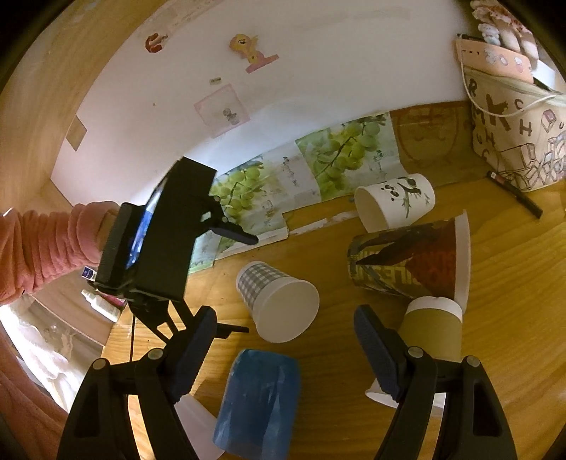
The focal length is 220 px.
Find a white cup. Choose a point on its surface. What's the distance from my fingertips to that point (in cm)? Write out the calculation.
Where the fingertips would meet: pixel (288, 310), depth ≈ 12.9 cm
White cup: pixel (282, 304), depth ≈ 20.3 cm
Forward = object depth − fingertip depth = 20.3 − 12.9 = 7.4 cm
Right of the fingertips ≈ -0.5 cm
Down from the fingertips ≈ 1.5 cm
Total distance = √(forward² + right² + down²) = √(7.4² + (-0.5)² + 1.5²) = 7.6 cm
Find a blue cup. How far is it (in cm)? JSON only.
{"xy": [256, 417], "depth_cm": 13.3}
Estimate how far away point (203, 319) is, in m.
0.097
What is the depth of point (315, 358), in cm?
19.9
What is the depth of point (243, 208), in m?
0.420
